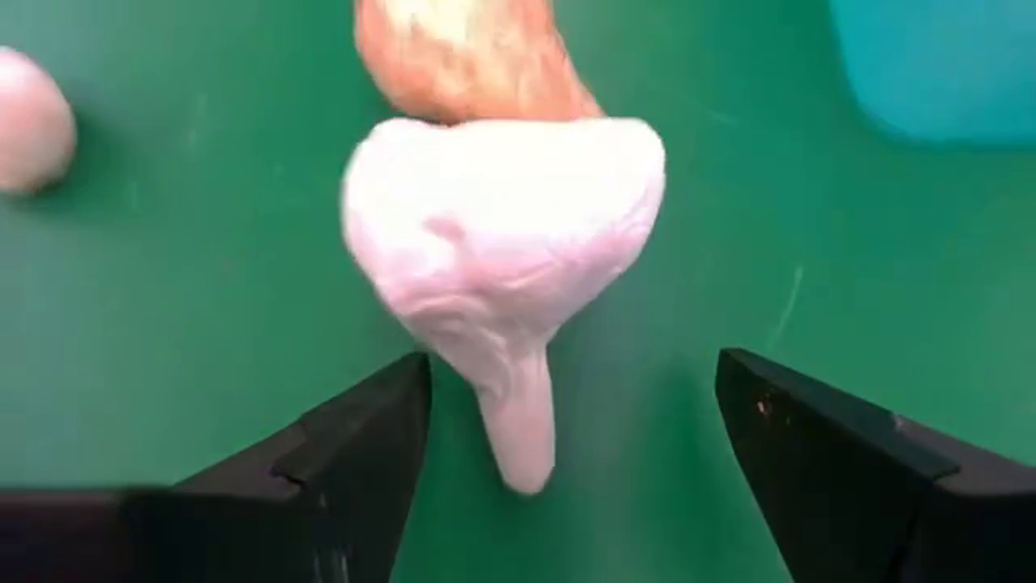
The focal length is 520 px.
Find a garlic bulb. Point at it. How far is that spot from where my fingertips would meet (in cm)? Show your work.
Where the fingertips would meet: pixel (565, 378), depth ≈ 10.9 cm
Garlic bulb: pixel (38, 123), depth ≈ 10.9 cm
Forward = object depth - fingertip depth = 10.9 - 10.9 = 0.0 cm
Right of the fingertips ≈ -11.2 cm
Down from the fingertips ≈ -5.4 cm
Straight-line distance = √(forward² + right² + down²) = √(0.0² + (-11.2)² + (-5.4)²) = 12.4 cm
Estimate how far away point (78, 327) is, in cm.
11.9
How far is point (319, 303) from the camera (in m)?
0.124
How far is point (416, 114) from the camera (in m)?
0.112
